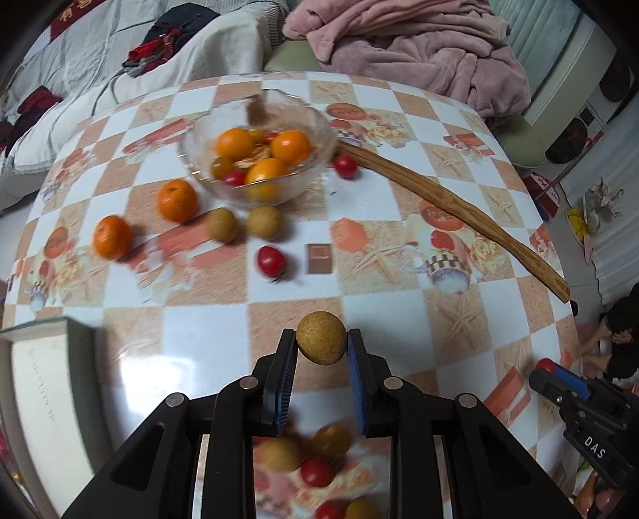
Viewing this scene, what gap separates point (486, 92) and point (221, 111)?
56.1 cm

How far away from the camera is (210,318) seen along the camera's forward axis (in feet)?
0.51

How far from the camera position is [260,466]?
0.400 feet

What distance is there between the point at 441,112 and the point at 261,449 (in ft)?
1.56

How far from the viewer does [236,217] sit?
17.0 cm

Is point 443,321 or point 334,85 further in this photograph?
point 334,85

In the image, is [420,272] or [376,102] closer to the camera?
[420,272]

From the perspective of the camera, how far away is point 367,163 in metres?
0.22

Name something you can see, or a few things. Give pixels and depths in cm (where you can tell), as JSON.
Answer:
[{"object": "red tomato", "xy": [271, 260], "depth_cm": 15.8}, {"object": "pink blanket", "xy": [419, 51]}, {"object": "glass bowl", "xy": [199, 139]}, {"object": "round brown longan", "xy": [322, 338], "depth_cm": 10.7}, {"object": "book", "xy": [44, 399]}, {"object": "long wooden stick", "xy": [451, 203], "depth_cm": 21.6}]

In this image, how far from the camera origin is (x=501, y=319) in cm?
18.4

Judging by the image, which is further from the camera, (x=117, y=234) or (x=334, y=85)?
(x=334, y=85)

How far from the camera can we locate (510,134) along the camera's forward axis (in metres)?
0.52

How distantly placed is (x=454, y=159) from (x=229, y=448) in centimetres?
34.5

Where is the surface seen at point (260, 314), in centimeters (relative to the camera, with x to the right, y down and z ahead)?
(-4.2, 2.9, 16.2)

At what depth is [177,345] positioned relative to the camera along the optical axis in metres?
0.14

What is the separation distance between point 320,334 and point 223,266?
10.2 centimetres

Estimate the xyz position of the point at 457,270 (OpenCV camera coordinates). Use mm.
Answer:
(121, -2, 197)

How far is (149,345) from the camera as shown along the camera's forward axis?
0.463 feet
